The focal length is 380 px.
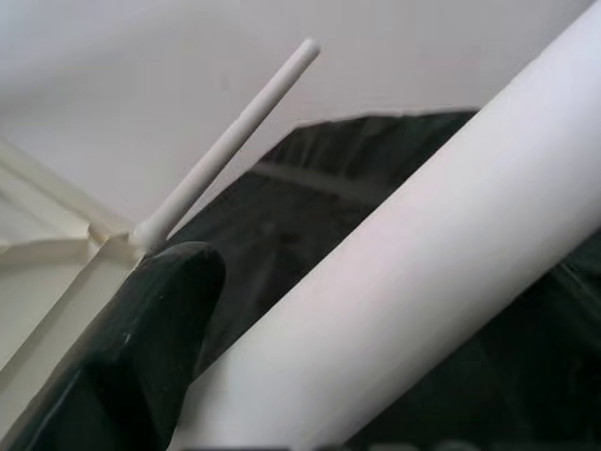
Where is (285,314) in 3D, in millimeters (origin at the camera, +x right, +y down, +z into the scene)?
(-3, 19, 78)

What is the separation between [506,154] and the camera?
6.6 cm

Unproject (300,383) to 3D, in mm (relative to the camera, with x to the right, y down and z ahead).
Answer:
(0, 30, 70)

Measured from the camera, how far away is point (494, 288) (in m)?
0.065

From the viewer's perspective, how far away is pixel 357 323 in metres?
0.070

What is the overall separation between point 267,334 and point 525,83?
0.070 metres

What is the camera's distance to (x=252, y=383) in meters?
0.072

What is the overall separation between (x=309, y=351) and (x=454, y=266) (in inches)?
1.21

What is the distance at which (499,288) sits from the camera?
65mm

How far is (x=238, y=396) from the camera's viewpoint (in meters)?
0.072

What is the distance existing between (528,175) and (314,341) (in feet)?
0.158

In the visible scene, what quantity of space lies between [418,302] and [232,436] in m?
0.043

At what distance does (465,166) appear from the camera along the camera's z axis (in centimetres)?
6.9

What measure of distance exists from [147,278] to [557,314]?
0.237 feet

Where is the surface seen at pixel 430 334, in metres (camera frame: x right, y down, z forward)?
(0.023, 0.020, 0.067)

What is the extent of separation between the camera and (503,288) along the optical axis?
0.214 feet

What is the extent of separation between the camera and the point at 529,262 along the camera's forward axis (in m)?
0.064
